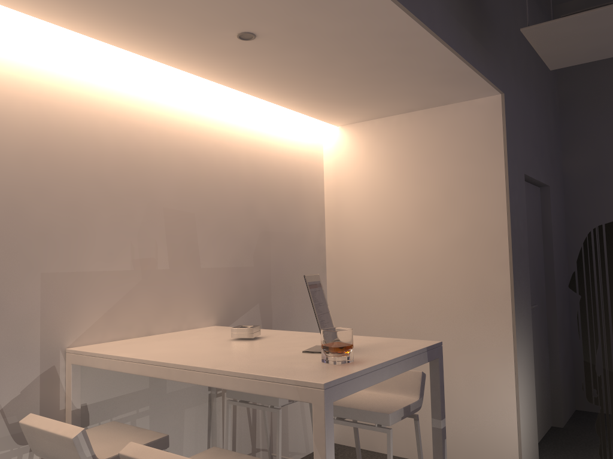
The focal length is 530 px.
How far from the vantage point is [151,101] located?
306cm

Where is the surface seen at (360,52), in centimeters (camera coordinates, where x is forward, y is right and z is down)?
(286, 29, -96)

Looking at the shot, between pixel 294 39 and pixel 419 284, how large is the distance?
2072mm

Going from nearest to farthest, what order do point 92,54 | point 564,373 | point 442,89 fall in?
1. point 92,54
2. point 442,89
3. point 564,373

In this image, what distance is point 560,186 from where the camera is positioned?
5110 millimetres

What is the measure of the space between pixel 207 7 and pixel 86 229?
1241mm

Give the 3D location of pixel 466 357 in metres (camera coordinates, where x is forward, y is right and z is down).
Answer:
(3.72, 1.12, 0.90)

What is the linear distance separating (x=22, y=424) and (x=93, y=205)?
1.08m

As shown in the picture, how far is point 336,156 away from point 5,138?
2595 millimetres

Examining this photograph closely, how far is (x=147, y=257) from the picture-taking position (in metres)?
2.97

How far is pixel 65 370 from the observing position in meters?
2.55

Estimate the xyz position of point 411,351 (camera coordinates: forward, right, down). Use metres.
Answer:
(2.24, 0.44, 0.52)

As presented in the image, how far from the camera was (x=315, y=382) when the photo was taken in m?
1.71

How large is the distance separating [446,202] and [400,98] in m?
0.81

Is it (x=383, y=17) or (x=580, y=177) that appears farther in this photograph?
(x=580, y=177)

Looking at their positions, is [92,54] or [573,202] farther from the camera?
[573,202]

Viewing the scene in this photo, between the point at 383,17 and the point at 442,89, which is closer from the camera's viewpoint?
the point at 383,17

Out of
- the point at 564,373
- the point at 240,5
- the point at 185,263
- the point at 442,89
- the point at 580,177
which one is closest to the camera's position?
the point at 240,5

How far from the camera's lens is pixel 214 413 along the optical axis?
328 centimetres

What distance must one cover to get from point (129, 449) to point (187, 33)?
6.12 feet

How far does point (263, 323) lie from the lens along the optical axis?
12.3ft

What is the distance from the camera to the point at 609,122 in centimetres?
502

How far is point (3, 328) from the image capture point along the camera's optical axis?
2335 millimetres
